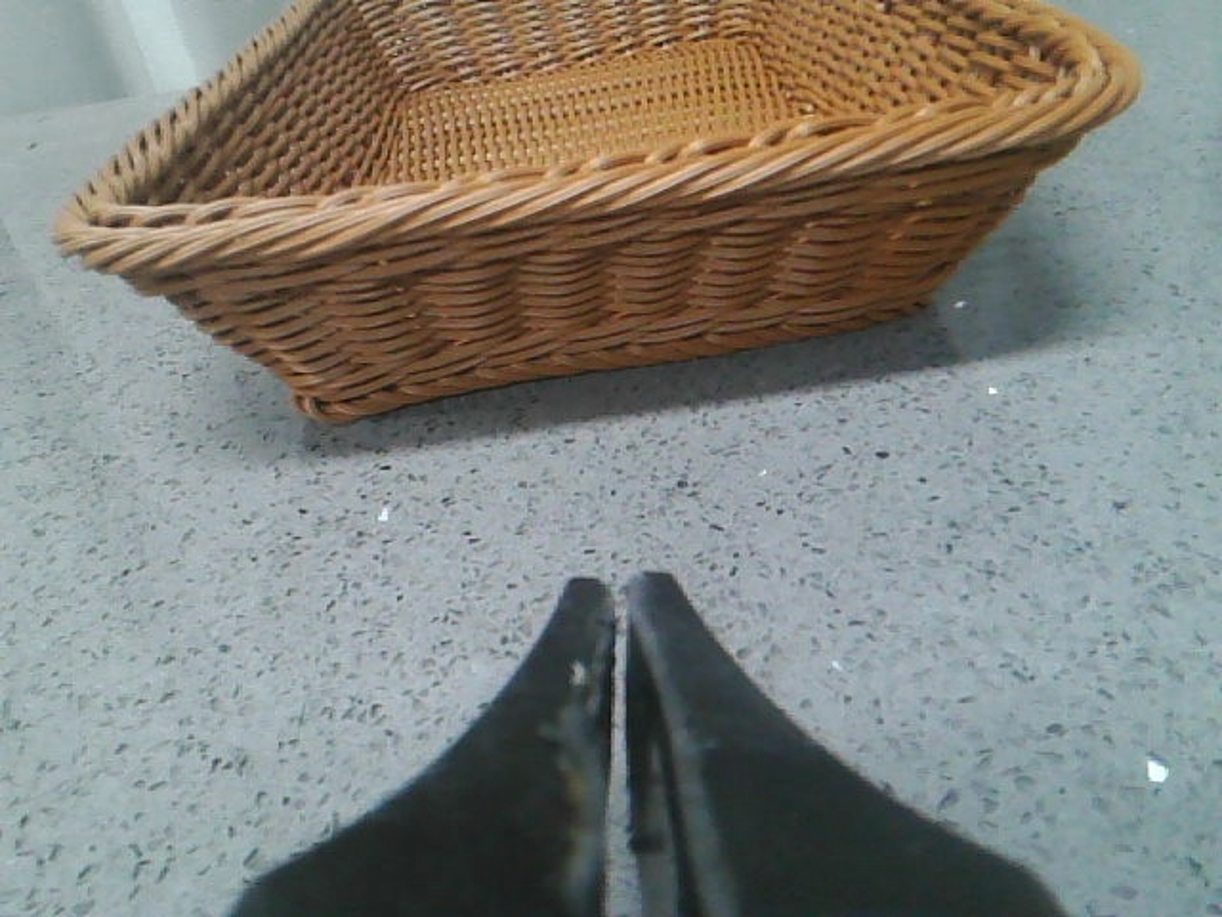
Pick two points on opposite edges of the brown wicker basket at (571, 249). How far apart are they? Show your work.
True size ≈ 21.6 cm
Edges: (63, 211), (1011, 211)
Size in the image = 1011 − 63 = 948 px
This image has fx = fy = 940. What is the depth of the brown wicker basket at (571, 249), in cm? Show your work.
Distance from the camera = focal length × true size ÷ size in the image = 940 × 21.6 ÷ 948 = 21.4 cm
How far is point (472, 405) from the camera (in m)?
0.248
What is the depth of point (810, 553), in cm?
18.8
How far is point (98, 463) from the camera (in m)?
0.251
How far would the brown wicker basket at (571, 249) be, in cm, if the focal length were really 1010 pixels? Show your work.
Distance from the camera = focal length × true size ÷ size in the image = 1010 × 21.6 ÷ 948 = 23.0 cm
